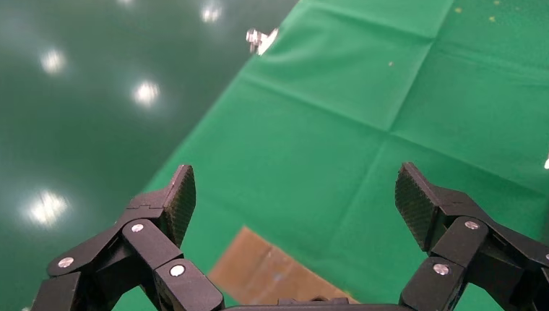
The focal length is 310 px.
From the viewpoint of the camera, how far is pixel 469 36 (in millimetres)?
334

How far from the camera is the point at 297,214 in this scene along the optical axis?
27.4 cm

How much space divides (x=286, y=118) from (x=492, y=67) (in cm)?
20.9

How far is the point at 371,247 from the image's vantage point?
25.7 cm

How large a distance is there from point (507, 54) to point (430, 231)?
291 mm

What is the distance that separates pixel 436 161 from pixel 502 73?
0.118m

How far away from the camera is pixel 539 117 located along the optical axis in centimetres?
28.8

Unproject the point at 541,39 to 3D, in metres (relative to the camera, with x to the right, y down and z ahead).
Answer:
(0.265, -0.116, 0.321)

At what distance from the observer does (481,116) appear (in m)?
0.295

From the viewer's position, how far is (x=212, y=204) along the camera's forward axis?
0.288 m

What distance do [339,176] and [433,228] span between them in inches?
6.37

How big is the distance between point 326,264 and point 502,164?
17.5 centimetres

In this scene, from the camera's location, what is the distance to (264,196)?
11.21 inches

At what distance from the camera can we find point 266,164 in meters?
0.298

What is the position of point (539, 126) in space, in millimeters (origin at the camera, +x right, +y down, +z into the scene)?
(234, -26, 284)

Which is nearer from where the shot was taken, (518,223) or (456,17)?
(518,223)

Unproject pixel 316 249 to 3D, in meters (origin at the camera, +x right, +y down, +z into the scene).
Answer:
(0.035, 0.078, 0.260)

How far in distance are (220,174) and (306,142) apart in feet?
0.295

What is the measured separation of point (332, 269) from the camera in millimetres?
252
